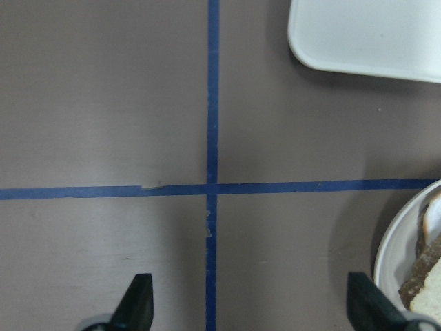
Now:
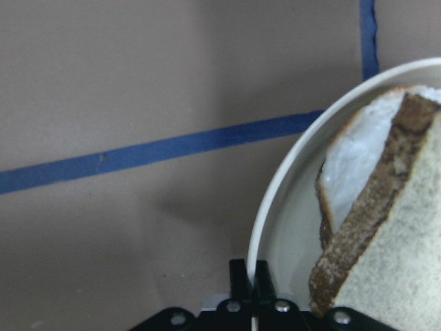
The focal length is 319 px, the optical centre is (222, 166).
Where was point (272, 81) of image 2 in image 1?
[398, 156]
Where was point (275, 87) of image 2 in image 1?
[398, 159]
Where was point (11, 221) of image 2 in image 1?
[256, 205]
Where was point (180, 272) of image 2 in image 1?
[329, 250]
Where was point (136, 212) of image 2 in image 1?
[315, 212]
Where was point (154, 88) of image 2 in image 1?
[339, 152]
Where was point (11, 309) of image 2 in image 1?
[242, 251]
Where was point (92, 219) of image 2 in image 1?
[293, 212]
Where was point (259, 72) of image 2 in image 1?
[392, 150]
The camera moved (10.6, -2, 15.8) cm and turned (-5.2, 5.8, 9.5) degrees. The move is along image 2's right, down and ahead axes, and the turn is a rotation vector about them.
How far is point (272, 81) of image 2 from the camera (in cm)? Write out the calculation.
Same point in image 1: (398, 156)
Lens distortion: small
Corrected for the turn = (398, 156) rotated by (5.2, -5.8, -9.5) degrees = (354, 103)
Disparity in x = 354 - 272 = 82 px
Pixels from centre = 354 - 222 = 132 px
Depth = (focal length × move right - pixels from centre × move ahead) / disparity = (319 × 10.6 - 132 × 15.8) / 82 = (3381.4 - 2085.6) / 82 = 1295.8 / 82 = 15.8 cm
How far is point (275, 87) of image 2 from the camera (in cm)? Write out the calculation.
Same point in image 1: (398, 159)
Lens distortion: small
Corrected for the turn = (398, 159) rotated by (5.2, -5.8, -9.5) degrees = (354, 106)
Disparity in x = 354 - 275 = 79 px
Pixels from centre = 354 - 222 = 132 px
Depth = (focal length × move right - pixels from centre × move ahead) / disparity = (319 × 10.6 - 132 × 15.8) / 79 = (3381.4 - 2085.6) / 79 = 1295.8 / 79 = 16.4 cm
